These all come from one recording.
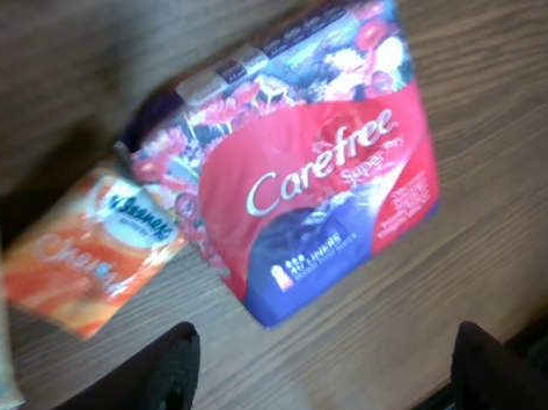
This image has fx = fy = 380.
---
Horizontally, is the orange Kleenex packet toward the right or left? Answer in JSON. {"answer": "left"}
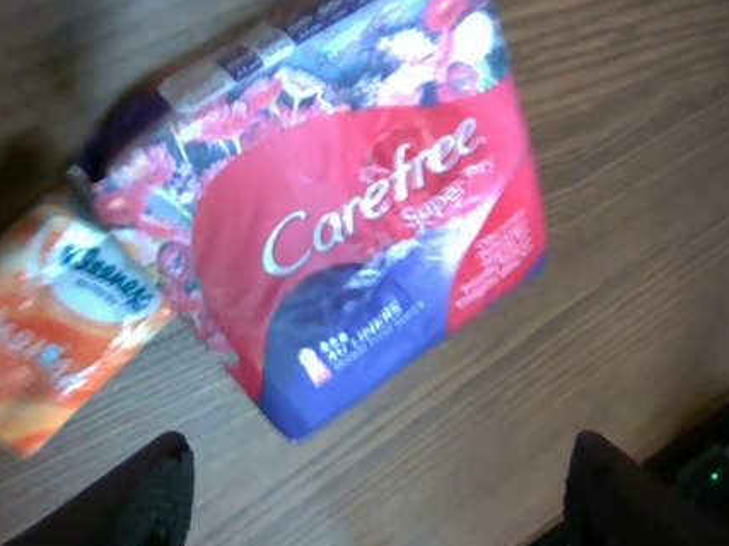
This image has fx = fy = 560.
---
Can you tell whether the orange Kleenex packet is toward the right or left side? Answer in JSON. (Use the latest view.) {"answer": "left"}
